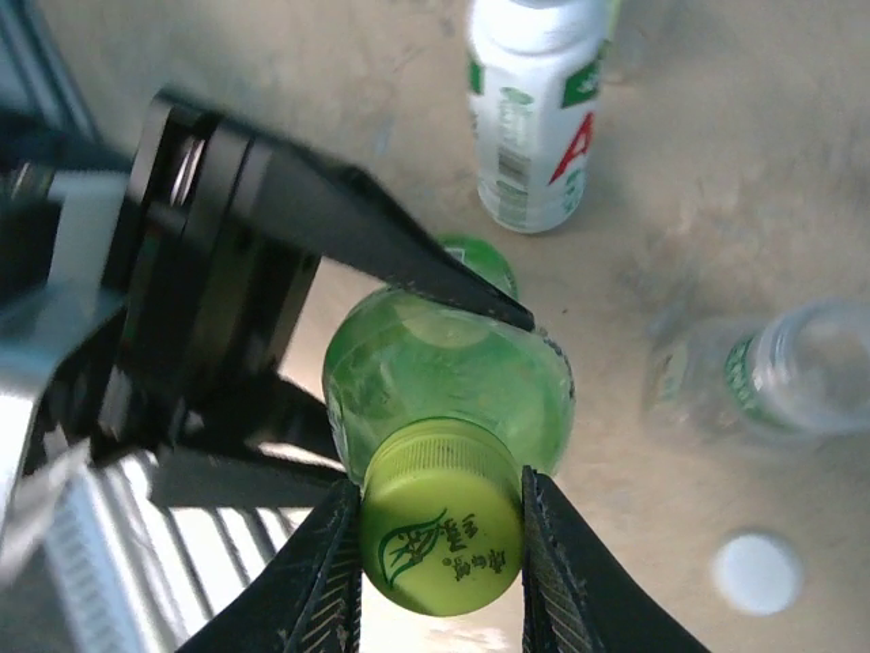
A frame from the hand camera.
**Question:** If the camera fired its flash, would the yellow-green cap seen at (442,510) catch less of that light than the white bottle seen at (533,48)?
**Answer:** no

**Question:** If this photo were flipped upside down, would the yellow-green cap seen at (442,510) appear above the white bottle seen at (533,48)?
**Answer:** yes

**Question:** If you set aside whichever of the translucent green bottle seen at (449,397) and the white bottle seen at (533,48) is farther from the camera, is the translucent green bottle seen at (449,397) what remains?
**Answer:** yes

